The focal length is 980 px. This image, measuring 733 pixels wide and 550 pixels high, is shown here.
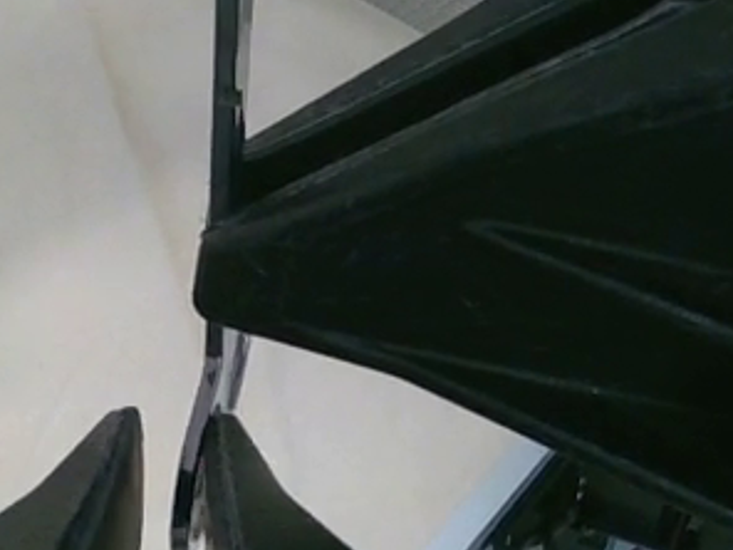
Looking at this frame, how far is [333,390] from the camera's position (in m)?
0.420

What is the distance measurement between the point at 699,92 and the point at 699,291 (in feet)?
0.082

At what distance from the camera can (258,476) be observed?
11.2 cm

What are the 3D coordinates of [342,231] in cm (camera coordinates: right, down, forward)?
(-0.3, -0.5, 11.6)

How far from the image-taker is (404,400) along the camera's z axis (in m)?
0.467

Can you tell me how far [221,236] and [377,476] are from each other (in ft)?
1.158

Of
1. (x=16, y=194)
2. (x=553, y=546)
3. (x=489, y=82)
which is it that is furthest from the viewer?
(x=553, y=546)

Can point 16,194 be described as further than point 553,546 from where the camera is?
No

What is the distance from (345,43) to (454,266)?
292 millimetres

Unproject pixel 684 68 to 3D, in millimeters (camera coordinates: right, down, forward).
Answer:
(29, -19, 98)

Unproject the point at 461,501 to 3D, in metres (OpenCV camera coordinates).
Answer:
(0.050, 0.121, 0.531)

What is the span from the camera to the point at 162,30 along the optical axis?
1.041ft

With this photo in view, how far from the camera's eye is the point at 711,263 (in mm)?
111

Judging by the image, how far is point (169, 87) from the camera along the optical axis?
0.323 metres

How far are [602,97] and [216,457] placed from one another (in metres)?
0.060

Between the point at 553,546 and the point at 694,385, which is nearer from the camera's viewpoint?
the point at 694,385

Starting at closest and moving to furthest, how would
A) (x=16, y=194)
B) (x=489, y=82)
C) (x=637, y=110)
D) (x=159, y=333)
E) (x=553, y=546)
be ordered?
(x=637, y=110), (x=489, y=82), (x=16, y=194), (x=159, y=333), (x=553, y=546)

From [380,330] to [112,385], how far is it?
21.8 cm

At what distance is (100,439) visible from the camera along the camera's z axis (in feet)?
0.410

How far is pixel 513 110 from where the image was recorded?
0.107 meters

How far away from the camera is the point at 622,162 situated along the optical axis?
105 millimetres

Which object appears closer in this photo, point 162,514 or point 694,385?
point 694,385
